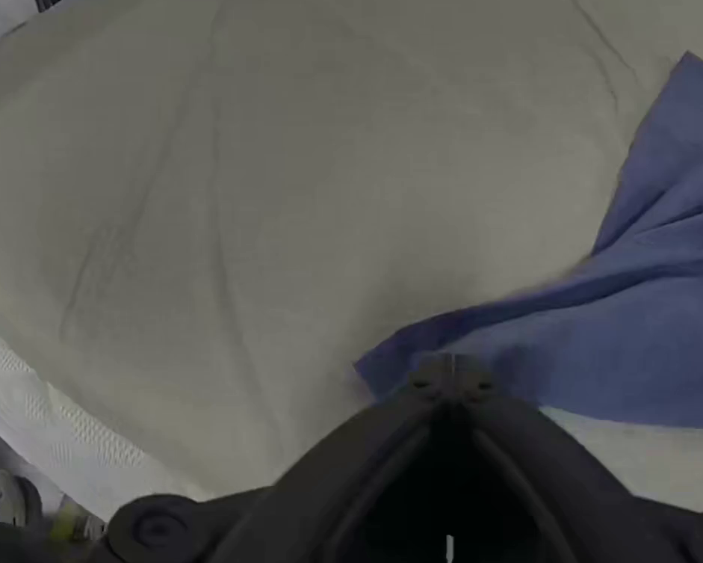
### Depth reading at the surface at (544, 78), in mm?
303 millimetres

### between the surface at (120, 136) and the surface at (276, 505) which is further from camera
The surface at (120, 136)

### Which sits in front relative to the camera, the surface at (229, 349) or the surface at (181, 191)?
The surface at (229, 349)

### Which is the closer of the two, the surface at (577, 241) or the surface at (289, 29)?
The surface at (577, 241)

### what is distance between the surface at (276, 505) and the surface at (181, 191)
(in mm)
246 millimetres

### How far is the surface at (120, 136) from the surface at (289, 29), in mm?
194 millimetres

